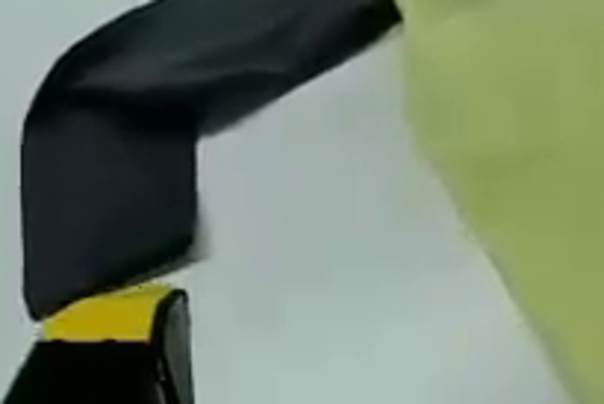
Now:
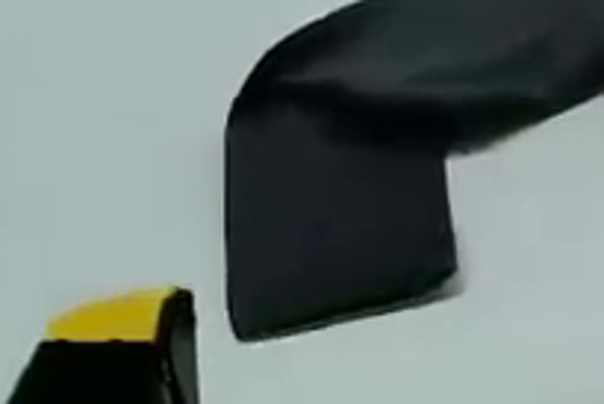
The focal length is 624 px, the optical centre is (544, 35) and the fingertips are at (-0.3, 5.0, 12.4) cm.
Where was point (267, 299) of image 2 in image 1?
[53, 284]
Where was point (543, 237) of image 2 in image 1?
[273, 202]
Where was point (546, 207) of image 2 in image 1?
[281, 175]
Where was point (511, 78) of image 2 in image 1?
[254, 58]
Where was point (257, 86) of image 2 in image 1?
[47, 95]
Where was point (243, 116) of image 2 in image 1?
[36, 124]
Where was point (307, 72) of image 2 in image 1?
[85, 76]
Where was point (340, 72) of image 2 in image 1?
[110, 72]
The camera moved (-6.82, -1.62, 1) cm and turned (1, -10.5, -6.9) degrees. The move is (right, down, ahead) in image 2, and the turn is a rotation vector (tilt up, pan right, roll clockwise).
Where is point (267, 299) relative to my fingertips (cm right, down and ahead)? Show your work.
In image 1: (53, 284)
Lens distortion: too large to triangulate
Estimated depth ≈ 18.8 cm
Right of the camera ≈ -9.7 cm
Down from the camera ≈ 9.2 cm
From the fingertips = (right, down, depth) − fingertips = (-9.7, 9.2, 18.8) − (-0.3, 5.0, 12.4) = (-9.4, 4.2, 6.4) cm
Would closing now pinch that exact spot? no
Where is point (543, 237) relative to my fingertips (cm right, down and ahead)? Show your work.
In image 1: (273, 202)
Lens distortion: too large to triangulate
Estimated depth ≈ 21.6 cm
Right of the camera ≈ 0.0 cm
Down from the camera ≈ 7.3 cm
From the fingertips = (right, down, depth) − fingertips = (0.0, 7.3, 21.6) − (-0.3, 5.0, 12.4) = (0.3, 2.3, 9.2) cm
Would closing now pinch that exact spot? no
